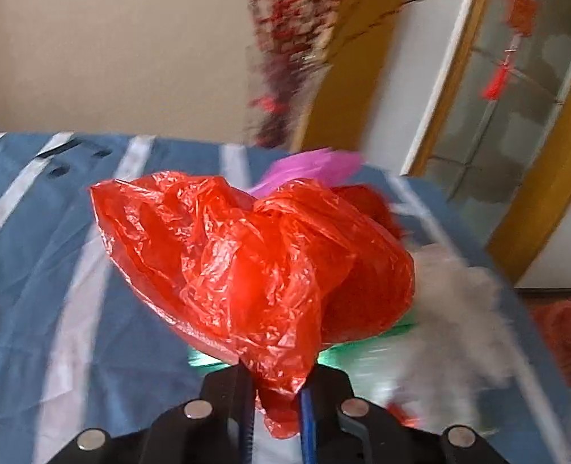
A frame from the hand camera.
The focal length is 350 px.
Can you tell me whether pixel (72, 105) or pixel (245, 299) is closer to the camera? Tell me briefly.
Pixel (245, 299) is closer to the camera.
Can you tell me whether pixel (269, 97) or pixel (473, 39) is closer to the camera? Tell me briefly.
Pixel (269, 97) is closer to the camera.
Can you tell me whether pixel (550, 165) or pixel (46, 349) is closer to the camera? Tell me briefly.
Pixel (46, 349) is closer to the camera.
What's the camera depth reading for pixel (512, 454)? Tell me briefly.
7.6 in or so.
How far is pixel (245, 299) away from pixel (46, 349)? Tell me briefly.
About 7.2 in.
